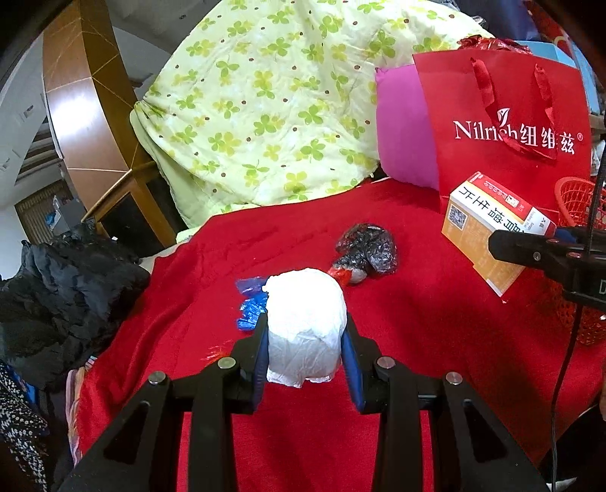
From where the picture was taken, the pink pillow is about 49.2 centimetres away.
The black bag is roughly 9.8 centimetres across.
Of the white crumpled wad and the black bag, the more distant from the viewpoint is the black bag.
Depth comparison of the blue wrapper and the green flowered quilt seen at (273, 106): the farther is the green flowered quilt.
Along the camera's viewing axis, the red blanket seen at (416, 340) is 24.7 centimetres out.
